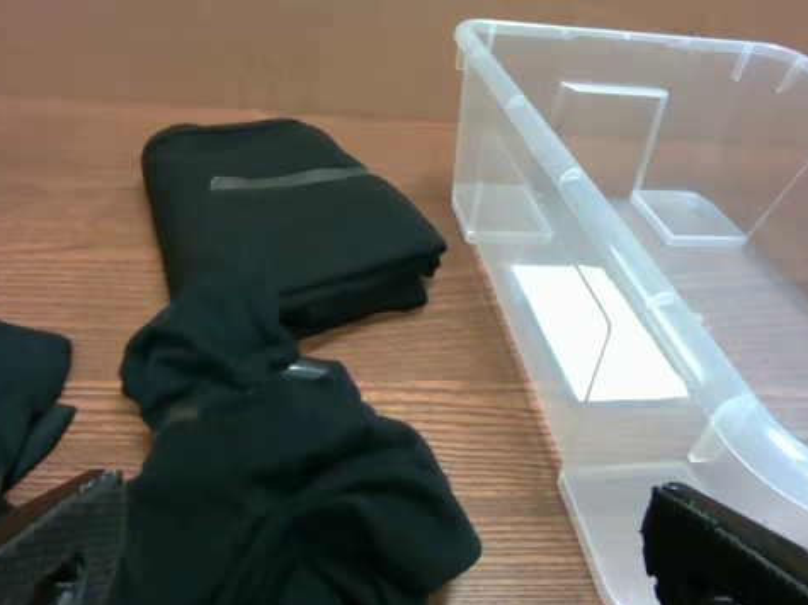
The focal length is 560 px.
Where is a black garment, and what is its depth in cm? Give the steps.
Location: (322, 226)
Opposite edges: (159, 236), (424, 218)
Apparent size = √((424 - 159)² + (236 - 218)²) = 266 px
Actual size ≈ 16.9 cm
Distance = focal length · actual size / apparent size = 560 · 16.9 / 266 = 35.6 cm
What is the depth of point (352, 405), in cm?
24.7
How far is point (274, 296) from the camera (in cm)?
28.6
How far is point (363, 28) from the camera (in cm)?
53.2
